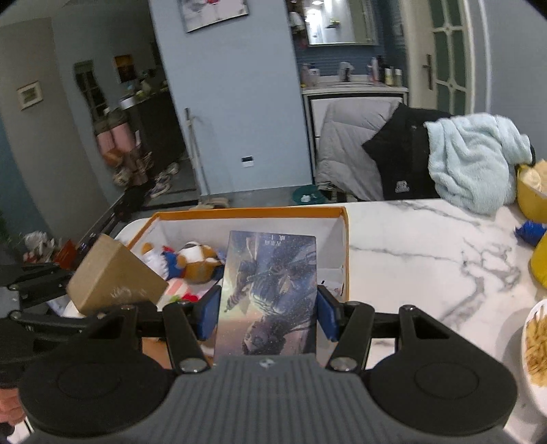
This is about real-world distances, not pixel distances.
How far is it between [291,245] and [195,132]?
188.2cm

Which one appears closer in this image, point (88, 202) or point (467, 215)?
point (467, 215)

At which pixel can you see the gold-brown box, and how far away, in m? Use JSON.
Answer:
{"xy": [113, 277], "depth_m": 0.150}

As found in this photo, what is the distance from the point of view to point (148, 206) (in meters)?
2.37

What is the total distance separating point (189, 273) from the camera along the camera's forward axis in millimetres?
355

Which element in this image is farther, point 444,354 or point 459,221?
point 459,221

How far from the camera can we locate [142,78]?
2716mm

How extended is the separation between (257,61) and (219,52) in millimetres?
276

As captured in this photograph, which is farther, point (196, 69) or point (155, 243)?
point (196, 69)

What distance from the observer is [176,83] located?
154.4 centimetres

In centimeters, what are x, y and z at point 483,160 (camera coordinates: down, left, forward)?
(-15.2, -46.1, 39.3)

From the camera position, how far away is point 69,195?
72.28 inches

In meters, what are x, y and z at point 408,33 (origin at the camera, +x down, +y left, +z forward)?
(-1.298, -0.906, 1.113)

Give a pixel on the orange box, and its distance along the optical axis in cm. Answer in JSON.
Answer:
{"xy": [246, 213], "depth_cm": 35.3}

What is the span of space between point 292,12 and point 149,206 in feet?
7.04

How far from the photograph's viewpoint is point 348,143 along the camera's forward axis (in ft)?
2.63

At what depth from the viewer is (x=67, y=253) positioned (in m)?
1.55

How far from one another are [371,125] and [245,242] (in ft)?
2.51

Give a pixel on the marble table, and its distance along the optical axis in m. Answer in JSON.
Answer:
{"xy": [427, 246], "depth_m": 0.384}

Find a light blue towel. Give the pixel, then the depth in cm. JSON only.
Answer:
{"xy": [472, 157], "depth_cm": 41.8}

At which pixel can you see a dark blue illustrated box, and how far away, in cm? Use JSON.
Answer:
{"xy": [270, 290], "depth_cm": 13.0}

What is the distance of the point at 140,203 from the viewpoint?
241.3cm
